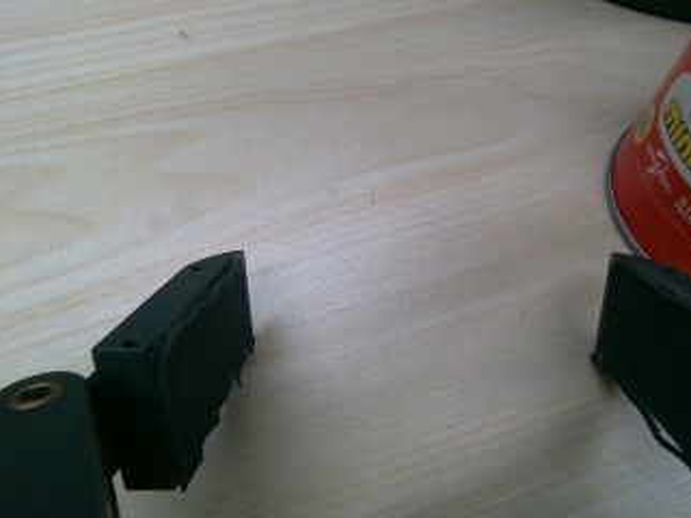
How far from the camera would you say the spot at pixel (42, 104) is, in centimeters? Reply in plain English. Estimated at 15.1 cm.
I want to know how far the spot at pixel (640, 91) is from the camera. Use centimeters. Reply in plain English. Around 14.0 cm.
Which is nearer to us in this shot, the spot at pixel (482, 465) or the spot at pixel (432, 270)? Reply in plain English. The spot at pixel (482, 465), it seems.
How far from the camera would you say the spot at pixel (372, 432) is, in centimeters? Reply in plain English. It's about 9.8 cm away.
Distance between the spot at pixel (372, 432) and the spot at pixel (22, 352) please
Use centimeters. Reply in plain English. The distance is about 8.1 cm.
